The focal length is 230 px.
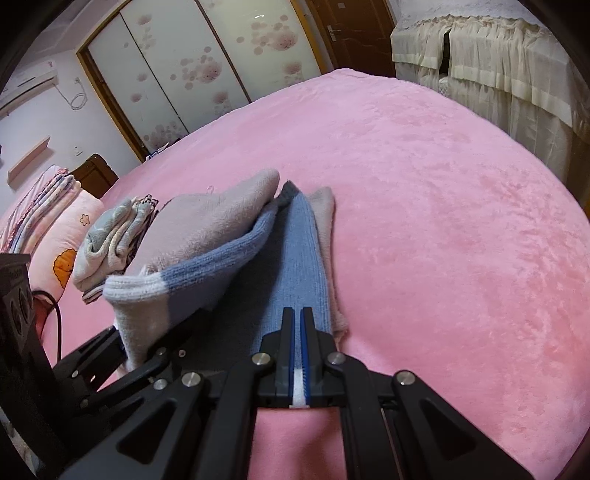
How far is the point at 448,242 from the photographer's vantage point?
16.6cm

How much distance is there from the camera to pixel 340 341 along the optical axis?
0.520 feet

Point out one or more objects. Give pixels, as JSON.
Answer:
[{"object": "black cable", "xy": [59, 332]}]

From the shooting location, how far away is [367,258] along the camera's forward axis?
7.45 inches

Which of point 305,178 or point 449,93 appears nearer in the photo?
point 305,178

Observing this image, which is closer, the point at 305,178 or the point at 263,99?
the point at 305,178

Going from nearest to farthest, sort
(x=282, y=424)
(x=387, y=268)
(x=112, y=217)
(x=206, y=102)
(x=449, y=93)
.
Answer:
(x=282, y=424) → (x=387, y=268) → (x=112, y=217) → (x=449, y=93) → (x=206, y=102)

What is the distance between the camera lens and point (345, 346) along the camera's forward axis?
15.4 cm

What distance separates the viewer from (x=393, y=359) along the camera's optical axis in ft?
0.44

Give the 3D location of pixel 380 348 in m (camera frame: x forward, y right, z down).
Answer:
(0.143, 0.060, 0.067)

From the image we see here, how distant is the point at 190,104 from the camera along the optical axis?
1625 millimetres

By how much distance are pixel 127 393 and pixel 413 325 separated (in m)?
0.18

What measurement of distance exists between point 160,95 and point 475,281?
253.8 centimetres

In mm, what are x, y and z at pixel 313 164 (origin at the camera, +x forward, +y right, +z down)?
(320, 26, -134)

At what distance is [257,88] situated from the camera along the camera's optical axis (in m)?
1.60

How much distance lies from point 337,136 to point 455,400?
404mm

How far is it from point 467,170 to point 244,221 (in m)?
0.27

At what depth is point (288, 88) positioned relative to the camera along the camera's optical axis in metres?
1.07
